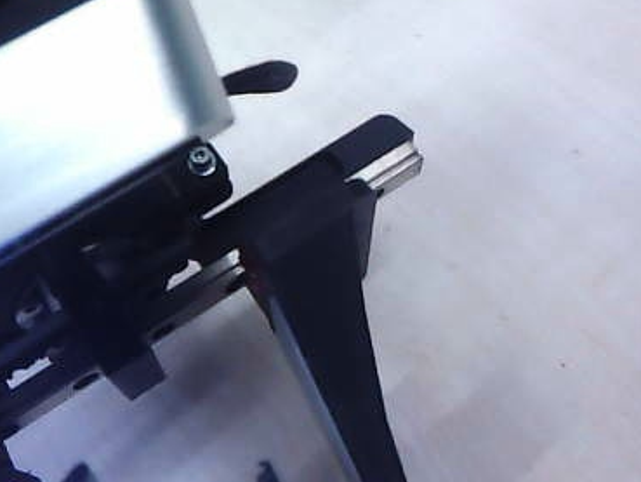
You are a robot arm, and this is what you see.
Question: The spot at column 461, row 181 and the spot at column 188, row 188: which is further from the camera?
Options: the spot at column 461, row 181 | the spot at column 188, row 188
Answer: the spot at column 461, row 181

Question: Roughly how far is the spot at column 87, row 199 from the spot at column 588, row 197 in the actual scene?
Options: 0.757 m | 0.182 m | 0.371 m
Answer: 0.182 m

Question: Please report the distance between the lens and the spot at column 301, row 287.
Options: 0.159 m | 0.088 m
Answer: 0.159 m

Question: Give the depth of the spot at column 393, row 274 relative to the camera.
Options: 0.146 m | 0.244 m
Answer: 0.244 m

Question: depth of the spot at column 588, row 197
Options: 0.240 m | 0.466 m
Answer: 0.240 m

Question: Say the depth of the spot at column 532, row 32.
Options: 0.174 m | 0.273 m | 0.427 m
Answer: 0.273 m

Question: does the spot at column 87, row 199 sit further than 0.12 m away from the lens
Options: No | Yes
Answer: No

